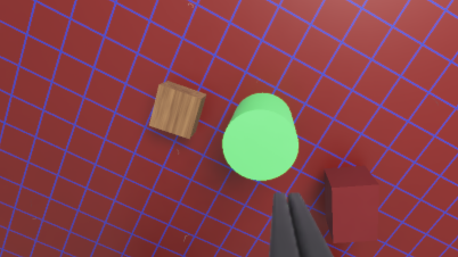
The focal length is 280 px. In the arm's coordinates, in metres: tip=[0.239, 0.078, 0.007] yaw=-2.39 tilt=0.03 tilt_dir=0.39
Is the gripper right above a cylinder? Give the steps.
Cylinder: at (261, 138)
Spot straight below the gripper: (280, 134)
Offset right in the image ≈ -0.013 m
Offset up in the image ≈ -0.003 m
Image right, in the arm's axes = (cos(yaw), sin(yaw)) = (cos(-2.39), sin(-2.39)) = (-0.731, -0.683)
Image up, in the arm's axes = (-sin(yaw), cos(yaw)) = (0.683, -0.731)
Move = offset right * image right + offset up * image up = -0.013 * (-0.731, -0.683) + (-0.003) * (0.683, -0.731) = (0.007, 0.011) m
Target = tip + move = (0.239, 0.078) + (0.007, 0.011) = (0.246, 0.089) m
Length of the move = sqrt(0.007^2 + 0.011^2) = 0.013 m
Lined up (within 0.02 m)? 0.013 < 0.02, so yes
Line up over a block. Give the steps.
Block: at (177, 109)
Spot straight below the gripper: (280, 134)
Offset right in the image ≈ -0.079 m
Offset up in the image ≈ 0.006 m
Image right, in the arm's axes = (cos(yaw), sin(yaw)) = (cos(-2.39), sin(-2.39)) = (-0.731, -0.683)
Image up, in the arm's axes = (-sin(yaw), cos(yaw)) = (0.683, -0.731)
Move = offset right * image right + offset up * image up = -0.079 * (-0.731, -0.683) + 0.006 * (0.683, -0.731) = (0.062, 0.050) m
Target = tip + move = (0.239, 0.078) + (0.062, 0.050) = (0.301, 0.128) m
Length of the move = sqrt(0.062^2 + 0.050^2) = 0.080 m
Lined up before the move (within 0.02 m)? 0.080 >= 0.02, so no
